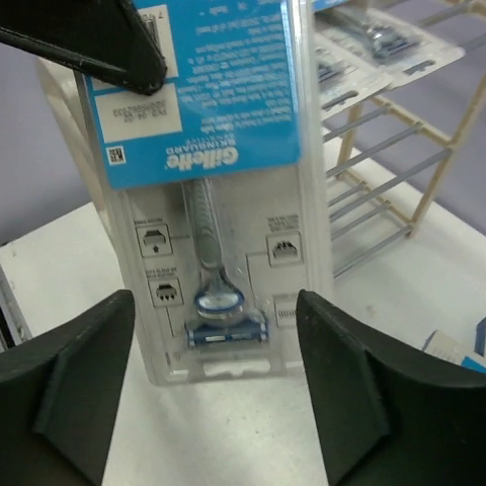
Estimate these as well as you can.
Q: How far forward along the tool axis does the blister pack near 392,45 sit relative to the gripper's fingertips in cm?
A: 29.1 cm.
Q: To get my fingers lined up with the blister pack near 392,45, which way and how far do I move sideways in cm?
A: 16.6 cm to the right.
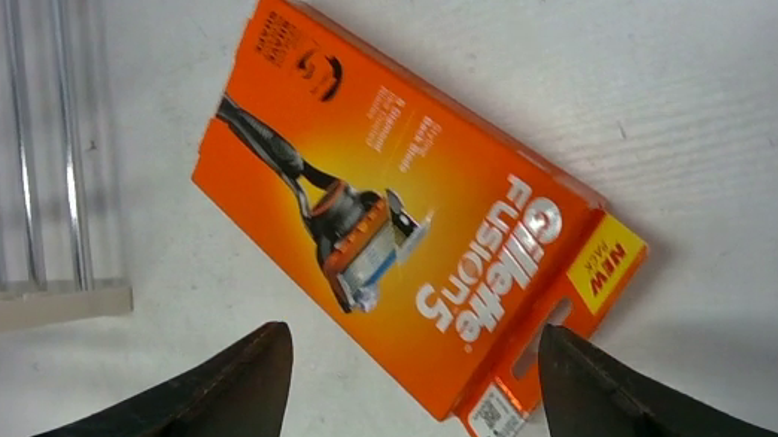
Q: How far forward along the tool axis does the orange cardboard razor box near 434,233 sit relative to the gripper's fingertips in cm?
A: 6.4 cm.
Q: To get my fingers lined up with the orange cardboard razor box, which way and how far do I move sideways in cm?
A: 1.0 cm to the right.
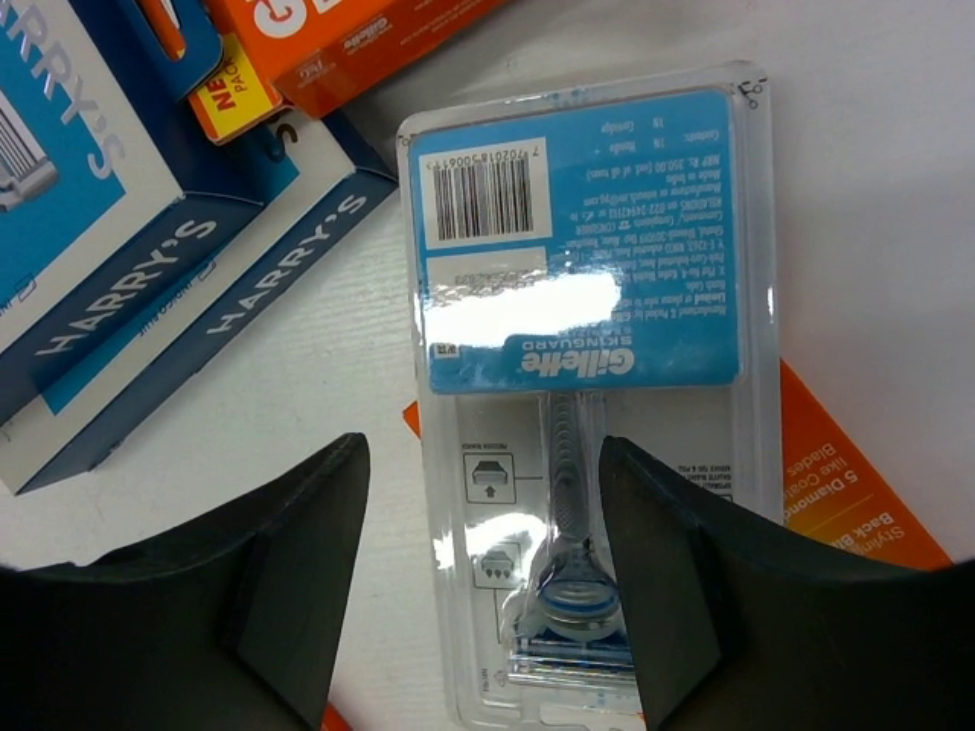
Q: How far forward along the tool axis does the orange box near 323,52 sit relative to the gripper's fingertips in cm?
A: 7.5 cm.
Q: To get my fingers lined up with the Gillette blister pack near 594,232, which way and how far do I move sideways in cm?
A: 3.1 cm to the right.
